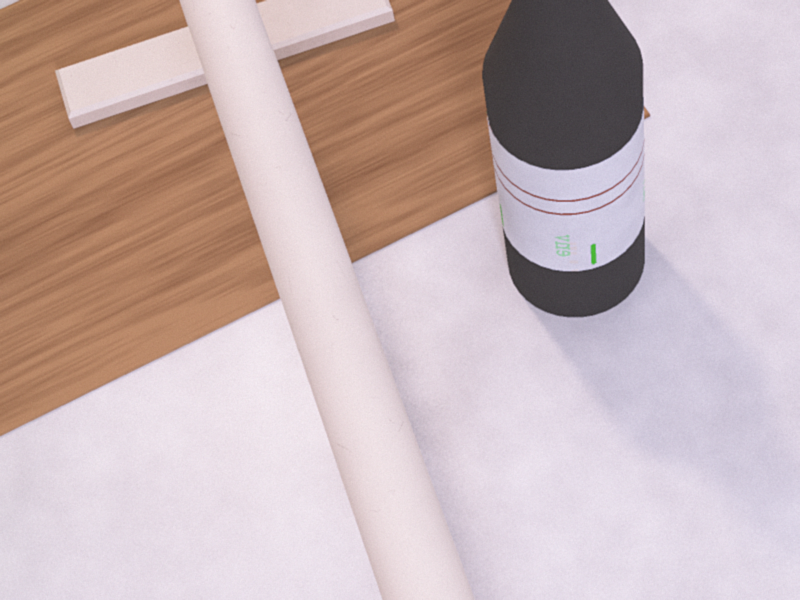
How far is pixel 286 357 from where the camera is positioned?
799 mm

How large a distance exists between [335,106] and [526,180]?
0.580ft

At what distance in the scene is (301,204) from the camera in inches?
20.76

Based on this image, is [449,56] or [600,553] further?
[449,56]

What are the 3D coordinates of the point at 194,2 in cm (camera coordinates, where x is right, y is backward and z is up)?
(-6.4, -57.1, 9.2)

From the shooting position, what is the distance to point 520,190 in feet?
2.351

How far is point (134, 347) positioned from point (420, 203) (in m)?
0.142

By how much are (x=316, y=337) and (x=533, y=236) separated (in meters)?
0.250

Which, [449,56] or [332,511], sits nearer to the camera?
[332,511]

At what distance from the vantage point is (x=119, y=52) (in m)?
0.875

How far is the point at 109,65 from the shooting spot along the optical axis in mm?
872

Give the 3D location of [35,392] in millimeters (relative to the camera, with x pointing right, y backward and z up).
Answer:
(-159, -803, -40)

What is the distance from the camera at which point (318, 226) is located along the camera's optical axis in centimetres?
52.4

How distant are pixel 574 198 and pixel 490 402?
0.110 meters

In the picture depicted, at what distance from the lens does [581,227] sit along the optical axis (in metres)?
0.728

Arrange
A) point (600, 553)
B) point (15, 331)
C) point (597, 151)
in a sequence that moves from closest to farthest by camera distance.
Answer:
point (597, 151)
point (600, 553)
point (15, 331)

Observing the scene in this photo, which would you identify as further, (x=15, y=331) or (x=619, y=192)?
(x=15, y=331)

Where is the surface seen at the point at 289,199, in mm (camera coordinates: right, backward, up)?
(-32, -528, 29)

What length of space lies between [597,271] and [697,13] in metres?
0.170

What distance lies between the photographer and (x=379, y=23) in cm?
87.5

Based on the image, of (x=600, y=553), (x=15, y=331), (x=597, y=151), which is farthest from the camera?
(x=15, y=331)

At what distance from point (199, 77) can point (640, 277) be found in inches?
9.07

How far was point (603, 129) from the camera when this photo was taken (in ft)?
2.213
